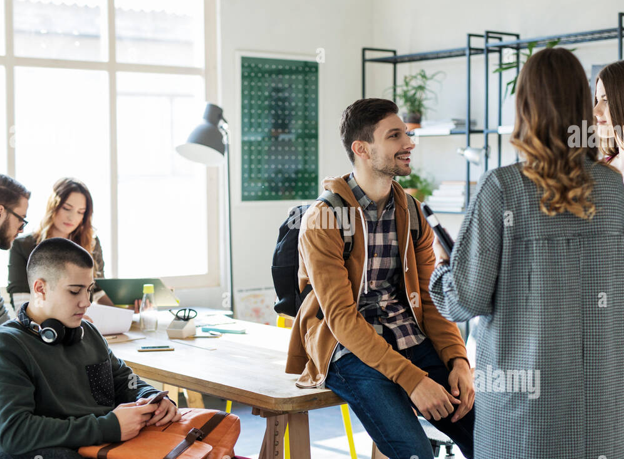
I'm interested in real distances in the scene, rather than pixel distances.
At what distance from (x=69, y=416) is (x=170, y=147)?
11.4 ft

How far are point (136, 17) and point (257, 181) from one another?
131 centimetres

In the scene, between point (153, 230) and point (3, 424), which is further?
point (153, 230)

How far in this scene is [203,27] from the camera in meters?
5.48

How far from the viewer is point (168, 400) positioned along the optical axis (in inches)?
87.9

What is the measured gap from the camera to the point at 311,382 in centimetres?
256

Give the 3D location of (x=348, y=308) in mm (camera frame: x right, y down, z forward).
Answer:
(106, 231, 2440)

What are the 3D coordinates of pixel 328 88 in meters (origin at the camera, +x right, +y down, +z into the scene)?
(0.12, -1.01, 6.00)

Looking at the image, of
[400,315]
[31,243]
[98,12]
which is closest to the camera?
[400,315]

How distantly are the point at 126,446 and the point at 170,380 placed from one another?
0.75 meters

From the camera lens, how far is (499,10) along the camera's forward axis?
17.6 ft

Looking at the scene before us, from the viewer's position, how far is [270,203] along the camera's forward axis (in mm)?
5736

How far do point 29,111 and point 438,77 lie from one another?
273 cm

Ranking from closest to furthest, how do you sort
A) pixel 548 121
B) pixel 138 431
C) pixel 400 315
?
pixel 548 121
pixel 138 431
pixel 400 315

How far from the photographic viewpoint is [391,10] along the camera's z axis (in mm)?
6074

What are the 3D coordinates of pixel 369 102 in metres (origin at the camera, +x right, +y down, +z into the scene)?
(0.19, -0.41, 2.69)

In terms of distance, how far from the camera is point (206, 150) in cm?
445

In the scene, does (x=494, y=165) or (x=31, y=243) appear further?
(x=494, y=165)

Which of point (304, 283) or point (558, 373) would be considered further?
point (304, 283)

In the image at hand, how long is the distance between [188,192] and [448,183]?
172 centimetres

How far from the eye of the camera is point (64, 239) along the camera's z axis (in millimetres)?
2197

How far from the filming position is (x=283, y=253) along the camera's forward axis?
271 centimetres

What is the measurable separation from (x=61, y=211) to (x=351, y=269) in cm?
171
